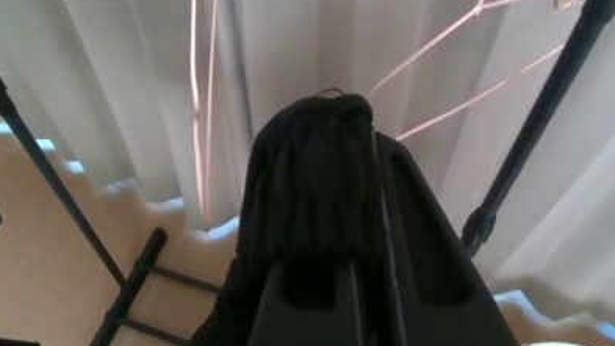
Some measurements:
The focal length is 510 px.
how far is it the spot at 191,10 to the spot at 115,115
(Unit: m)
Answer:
0.46 metres.
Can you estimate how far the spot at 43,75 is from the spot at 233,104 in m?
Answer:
0.57 metres.
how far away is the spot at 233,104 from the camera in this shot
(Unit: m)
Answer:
1.00 metres.
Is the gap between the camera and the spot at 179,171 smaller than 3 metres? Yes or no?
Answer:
Yes.
